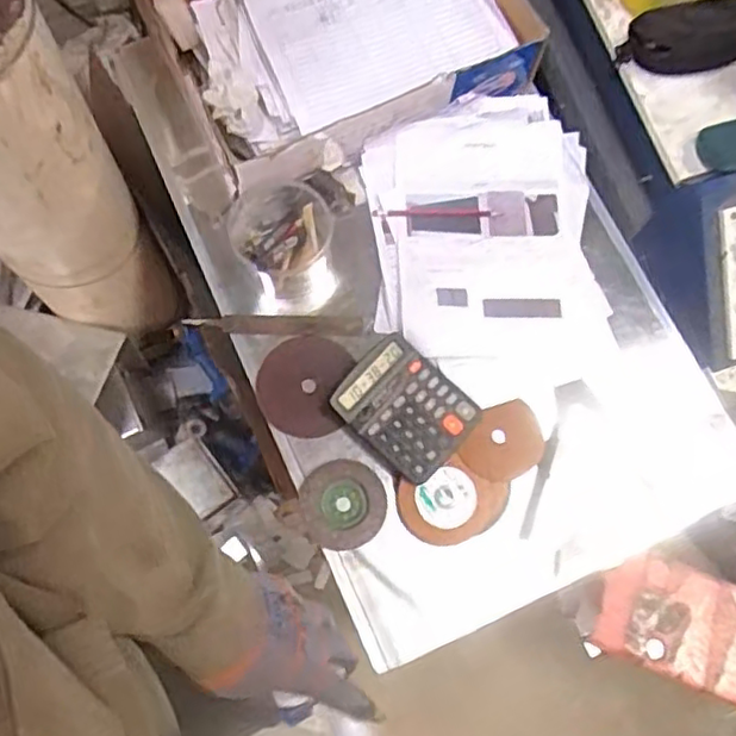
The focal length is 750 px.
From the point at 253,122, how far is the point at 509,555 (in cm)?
57.9

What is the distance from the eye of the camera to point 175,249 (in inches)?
45.30

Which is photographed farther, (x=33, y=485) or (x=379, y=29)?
(x=379, y=29)

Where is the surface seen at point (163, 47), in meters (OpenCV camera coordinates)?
(-0.235, -0.370, 0.860)

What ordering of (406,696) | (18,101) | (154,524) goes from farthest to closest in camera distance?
(406,696) → (18,101) → (154,524)

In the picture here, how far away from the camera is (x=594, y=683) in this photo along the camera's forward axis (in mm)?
1322

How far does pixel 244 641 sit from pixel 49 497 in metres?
0.22

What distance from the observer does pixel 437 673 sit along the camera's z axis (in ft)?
4.41

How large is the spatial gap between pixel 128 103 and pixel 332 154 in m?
0.62

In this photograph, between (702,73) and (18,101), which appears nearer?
(18,101)

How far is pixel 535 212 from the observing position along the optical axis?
2.985 ft

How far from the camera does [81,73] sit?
4.233 ft

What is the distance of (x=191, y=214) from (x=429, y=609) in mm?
546

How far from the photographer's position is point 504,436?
83.8cm

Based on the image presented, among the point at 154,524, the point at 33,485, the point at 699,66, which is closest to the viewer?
the point at 33,485

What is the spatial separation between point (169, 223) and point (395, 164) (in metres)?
0.44

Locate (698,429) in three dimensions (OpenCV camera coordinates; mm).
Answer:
(385, 71, 869)

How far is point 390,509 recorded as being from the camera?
0.84 metres

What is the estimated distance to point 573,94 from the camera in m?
1.04

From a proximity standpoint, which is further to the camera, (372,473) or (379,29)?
(379,29)

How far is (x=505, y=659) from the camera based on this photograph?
1350 mm

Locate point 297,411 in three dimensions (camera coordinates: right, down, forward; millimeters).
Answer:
(-81, 50, 850)

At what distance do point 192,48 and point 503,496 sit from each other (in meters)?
0.66
